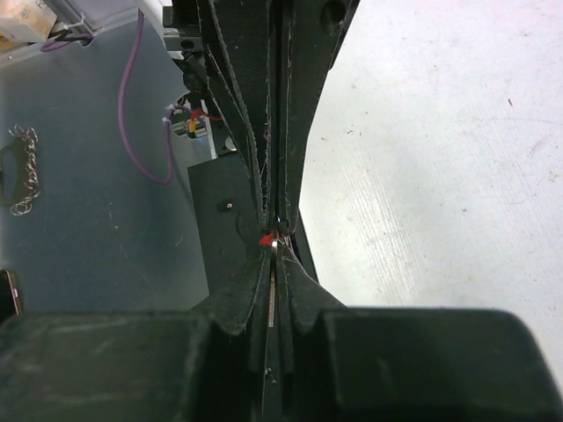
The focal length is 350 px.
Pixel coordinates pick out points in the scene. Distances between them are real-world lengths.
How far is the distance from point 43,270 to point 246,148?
1.875 feet

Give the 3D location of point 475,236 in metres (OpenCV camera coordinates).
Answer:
(0.265, 0.037, 0.464)

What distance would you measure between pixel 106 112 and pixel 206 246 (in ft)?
1.084

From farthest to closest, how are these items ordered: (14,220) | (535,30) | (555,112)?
(14,220), (535,30), (555,112)

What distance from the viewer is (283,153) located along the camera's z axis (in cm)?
12.3

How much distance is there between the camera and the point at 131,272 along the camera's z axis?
0.535 metres

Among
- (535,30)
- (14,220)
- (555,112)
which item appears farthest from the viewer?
(14,220)

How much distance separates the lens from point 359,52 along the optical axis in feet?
1.901

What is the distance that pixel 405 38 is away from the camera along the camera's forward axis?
57.2 centimetres

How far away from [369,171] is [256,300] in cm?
45.7

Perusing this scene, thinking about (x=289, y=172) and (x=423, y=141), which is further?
(x=423, y=141)

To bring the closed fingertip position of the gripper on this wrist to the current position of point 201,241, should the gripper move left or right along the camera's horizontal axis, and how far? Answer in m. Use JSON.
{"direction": "left", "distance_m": 0.117}

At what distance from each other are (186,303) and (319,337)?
0.500 metres

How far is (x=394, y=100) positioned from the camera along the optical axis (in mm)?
543

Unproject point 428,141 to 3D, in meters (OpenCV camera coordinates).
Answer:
(0.222, -0.101, 0.513)

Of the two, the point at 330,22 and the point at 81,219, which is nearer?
the point at 330,22

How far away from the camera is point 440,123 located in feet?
1.700

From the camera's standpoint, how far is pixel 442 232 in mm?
473

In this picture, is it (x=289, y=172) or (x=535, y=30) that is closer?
(x=289, y=172)

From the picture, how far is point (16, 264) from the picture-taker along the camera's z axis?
0.576 m

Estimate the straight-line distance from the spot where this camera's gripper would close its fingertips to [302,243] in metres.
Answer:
0.360

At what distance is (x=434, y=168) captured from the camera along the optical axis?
501 mm

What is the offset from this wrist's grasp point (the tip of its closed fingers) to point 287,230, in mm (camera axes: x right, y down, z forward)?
(6, -10, -11)

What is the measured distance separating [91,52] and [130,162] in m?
0.275

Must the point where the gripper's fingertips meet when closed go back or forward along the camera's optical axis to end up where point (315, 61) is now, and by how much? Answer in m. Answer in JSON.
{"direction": "back", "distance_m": 0.040}

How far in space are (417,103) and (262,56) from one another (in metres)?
0.495

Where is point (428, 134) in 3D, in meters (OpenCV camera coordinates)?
(0.224, -0.112, 0.517)
